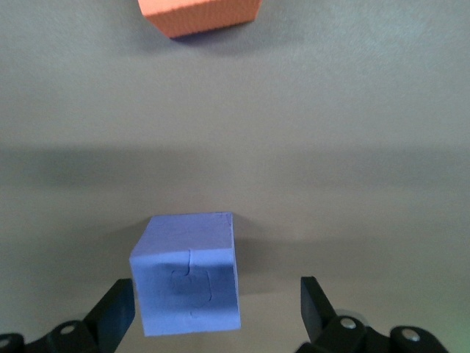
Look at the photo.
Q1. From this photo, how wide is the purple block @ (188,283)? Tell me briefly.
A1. Probably around 61 mm.

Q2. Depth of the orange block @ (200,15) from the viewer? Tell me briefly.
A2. Approximately 150 mm.

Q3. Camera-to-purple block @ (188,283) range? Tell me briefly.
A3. I'd estimate 167 mm.

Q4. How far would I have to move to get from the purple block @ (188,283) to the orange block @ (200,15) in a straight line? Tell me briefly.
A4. Just about 149 mm.

